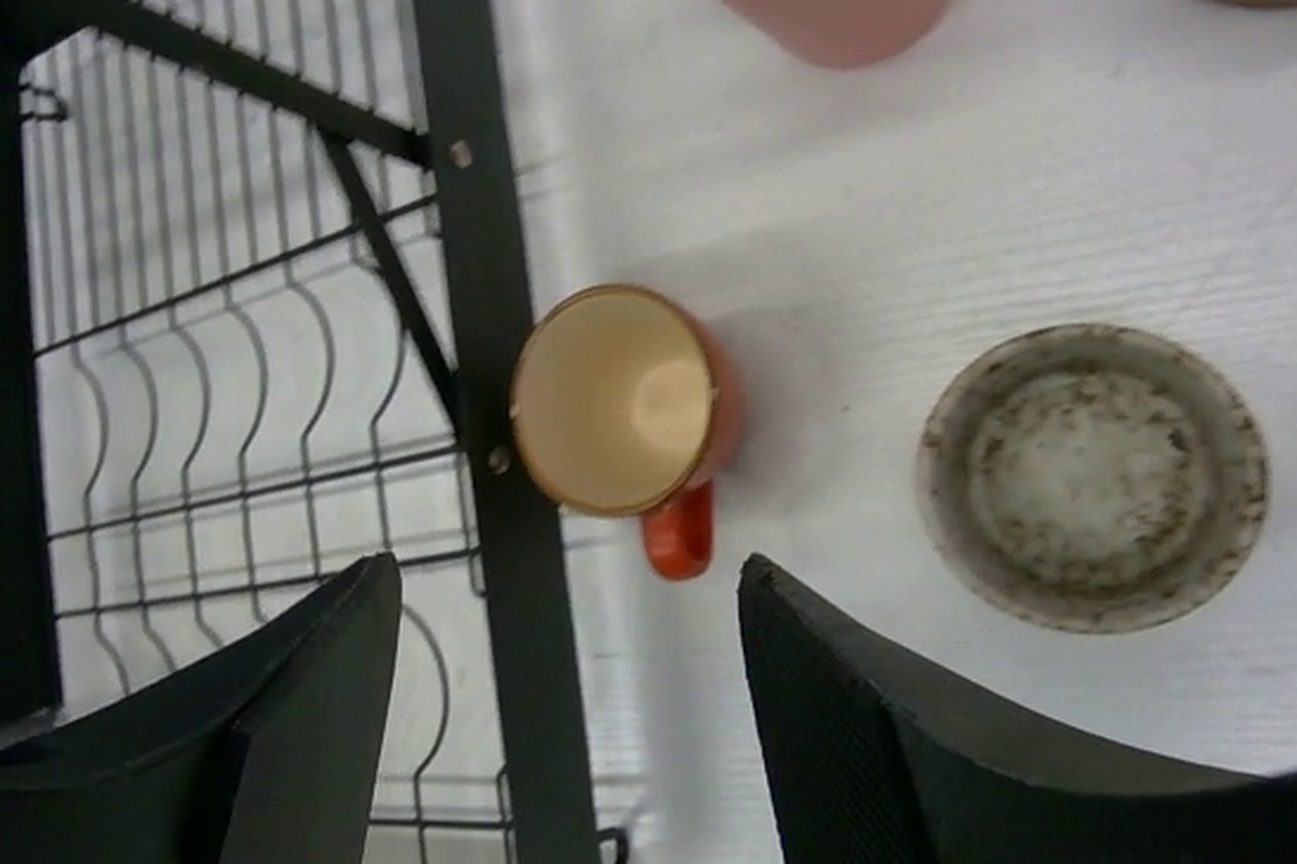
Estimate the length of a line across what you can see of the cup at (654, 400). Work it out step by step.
True span ~ 6.1 cm
Endpoints: (577, 509), (704, 330)
Apparent span = sqrt((704 - 577)**2 + (509 - 330)**2) = 219 px
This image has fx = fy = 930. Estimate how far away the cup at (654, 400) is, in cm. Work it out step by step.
Distance from the camera = focal length * true span / apparent span = 930 * 6.1 / 219 = 25.9 cm
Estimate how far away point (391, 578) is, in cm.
13.9
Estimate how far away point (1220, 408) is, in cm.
21.2
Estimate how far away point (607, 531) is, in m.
0.32
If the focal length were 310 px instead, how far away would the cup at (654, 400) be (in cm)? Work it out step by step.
Distance from the camera = focal length * true span / apparent span = 310 * 6.1 / 219 = 8.6 cm
